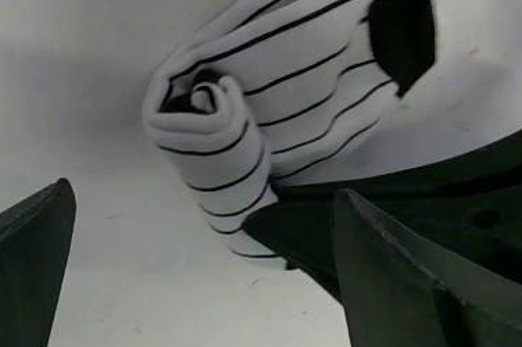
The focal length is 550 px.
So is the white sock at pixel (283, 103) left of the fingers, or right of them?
My answer: right.
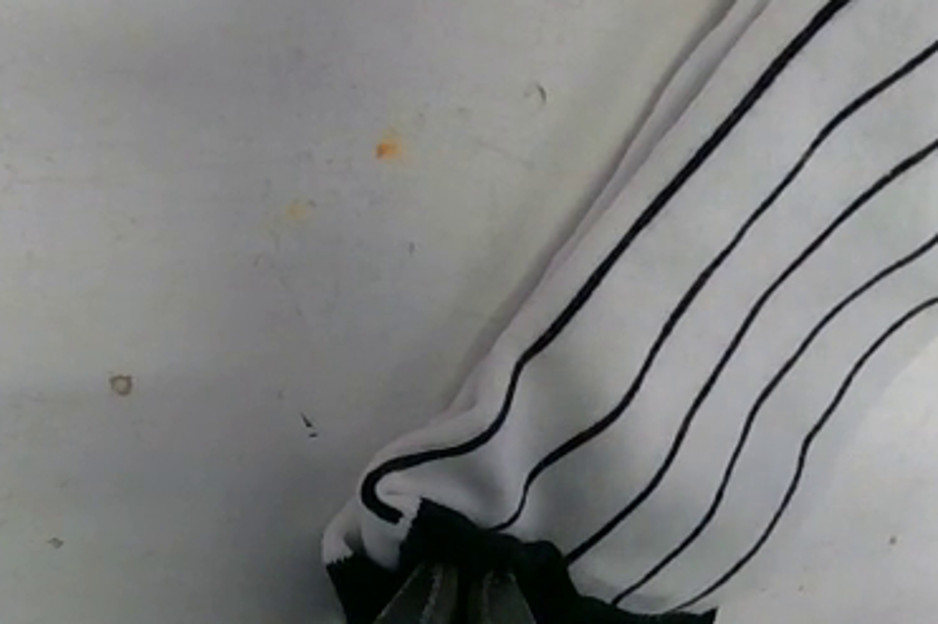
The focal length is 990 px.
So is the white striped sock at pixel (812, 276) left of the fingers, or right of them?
My answer: right.
